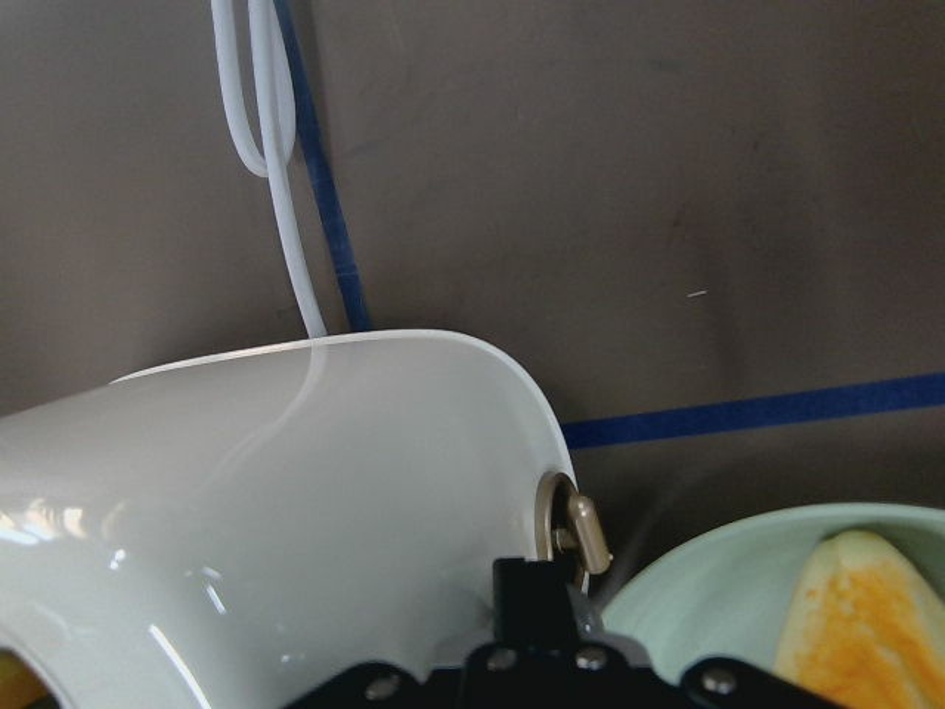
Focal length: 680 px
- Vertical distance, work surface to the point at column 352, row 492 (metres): 0.113
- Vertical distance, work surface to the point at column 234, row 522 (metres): 0.138
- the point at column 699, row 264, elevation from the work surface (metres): 0.000
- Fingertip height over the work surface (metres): 0.095
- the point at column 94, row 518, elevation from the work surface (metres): 0.150
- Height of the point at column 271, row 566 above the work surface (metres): 0.138
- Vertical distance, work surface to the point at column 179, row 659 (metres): 0.157
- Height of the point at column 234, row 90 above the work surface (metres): 0.019
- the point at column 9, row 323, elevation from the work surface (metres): 0.000
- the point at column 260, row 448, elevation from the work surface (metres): 0.118
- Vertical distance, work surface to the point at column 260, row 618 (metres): 0.146
